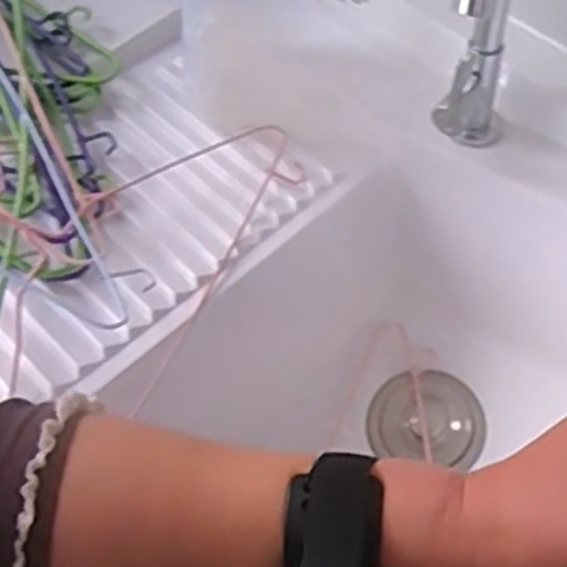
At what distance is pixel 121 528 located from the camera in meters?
0.320

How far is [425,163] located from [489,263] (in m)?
0.115

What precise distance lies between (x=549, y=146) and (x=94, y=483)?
49.9 cm

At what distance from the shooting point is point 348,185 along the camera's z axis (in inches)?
28.22

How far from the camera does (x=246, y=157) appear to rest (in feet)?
2.303

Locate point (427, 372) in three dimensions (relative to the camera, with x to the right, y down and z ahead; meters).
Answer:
(0.142, 0.086, 0.810)

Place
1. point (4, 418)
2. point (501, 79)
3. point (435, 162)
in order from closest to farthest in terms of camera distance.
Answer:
point (4, 418), point (501, 79), point (435, 162)

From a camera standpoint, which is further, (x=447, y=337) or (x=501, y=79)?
(x=447, y=337)

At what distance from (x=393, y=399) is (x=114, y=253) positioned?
1.047ft

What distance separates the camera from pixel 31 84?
2.365 ft

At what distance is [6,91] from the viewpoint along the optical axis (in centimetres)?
71.8

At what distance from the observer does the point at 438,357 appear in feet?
2.656

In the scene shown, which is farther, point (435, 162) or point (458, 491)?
point (435, 162)

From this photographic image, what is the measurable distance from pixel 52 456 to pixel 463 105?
430 mm

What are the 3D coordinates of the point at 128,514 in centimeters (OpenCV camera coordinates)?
(-5.5, 8.3, 32.1)

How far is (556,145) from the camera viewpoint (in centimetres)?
67.6

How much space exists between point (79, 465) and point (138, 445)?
2.2 cm

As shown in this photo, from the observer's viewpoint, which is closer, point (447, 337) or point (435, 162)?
point (435, 162)

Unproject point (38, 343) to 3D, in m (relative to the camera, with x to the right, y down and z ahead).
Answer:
(-0.176, 0.041, 0.632)

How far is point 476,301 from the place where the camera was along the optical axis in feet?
2.572

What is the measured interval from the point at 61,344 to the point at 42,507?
0.322m

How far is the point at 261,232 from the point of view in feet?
2.234

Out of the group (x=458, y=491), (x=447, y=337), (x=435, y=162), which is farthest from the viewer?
(x=447, y=337)
